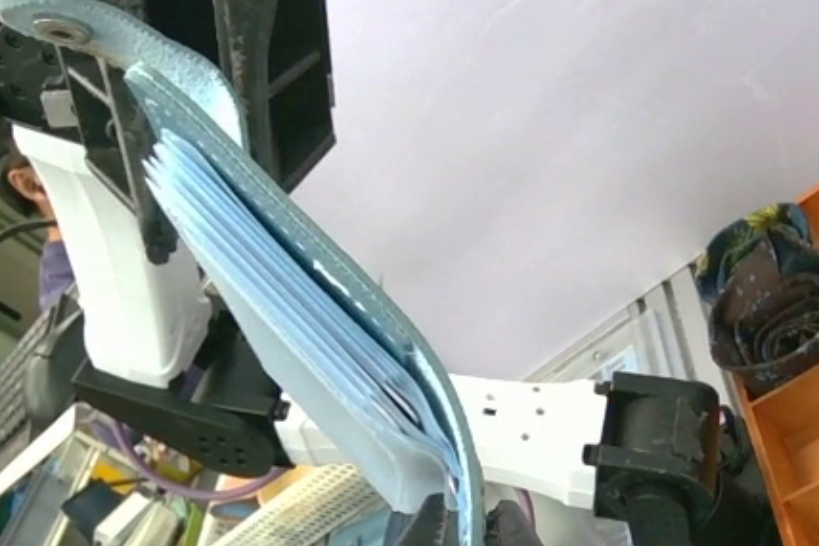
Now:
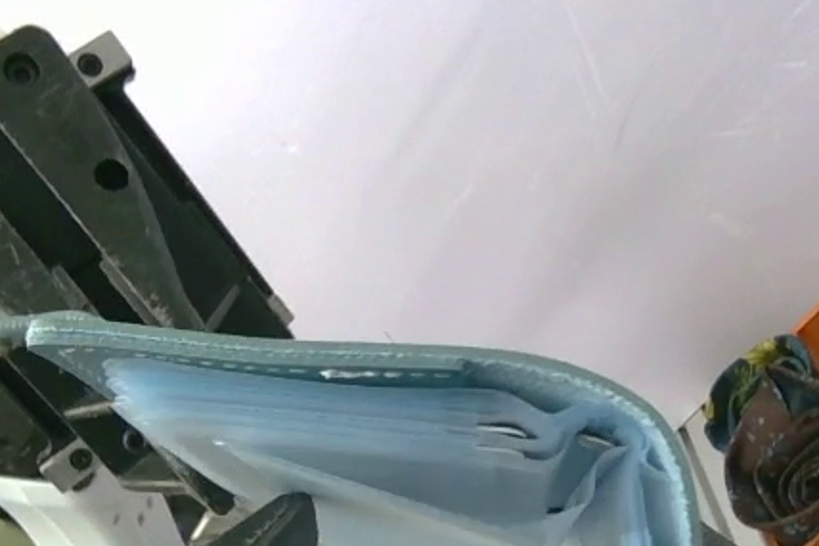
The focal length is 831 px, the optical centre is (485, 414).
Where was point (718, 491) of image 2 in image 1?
[694, 338]
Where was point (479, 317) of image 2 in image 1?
[499, 135]
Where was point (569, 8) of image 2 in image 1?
out of view
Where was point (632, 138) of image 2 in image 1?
out of view
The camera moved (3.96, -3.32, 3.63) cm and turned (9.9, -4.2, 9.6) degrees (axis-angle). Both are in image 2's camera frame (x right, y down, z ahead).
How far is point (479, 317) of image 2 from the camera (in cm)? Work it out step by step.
Match in image 1: (499, 135)
Lens distortion: small
With the camera's turn undone = (499, 135) rotated by (-9.9, 4.2, -9.6) degrees = (525, 283)
Parallax in x = 525 − 479 = 46 px
Pixels from centre = 525 − 485 = 40 px
Depth = (focal length × move right − pixels from centre × move ahead) ÷ parallax = (831 × 3.96 − 40 × 3.63) ÷ 46 = (3290.76 − 145.2) ÷ 46 = 3145.56 ÷ 46 = 68.4 cm
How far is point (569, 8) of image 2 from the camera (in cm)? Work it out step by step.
Match in image 1: out of view, so can't triangulate
Estimated depth ≈ 55.1 cm
